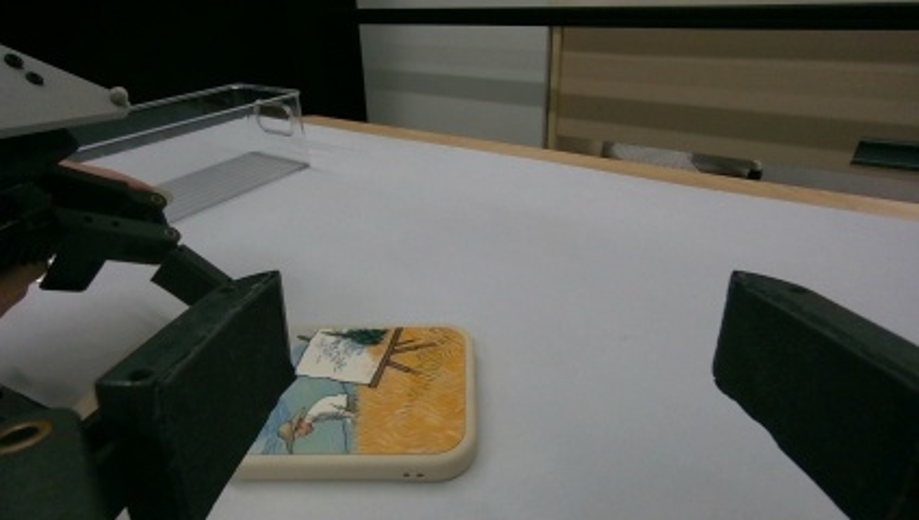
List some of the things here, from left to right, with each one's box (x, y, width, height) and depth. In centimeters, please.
clear plastic box: [69, 84, 241, 137]; 38.5 cm
yellow illustrated power bank: [236, 325, 241, 156]; 19.0 cm

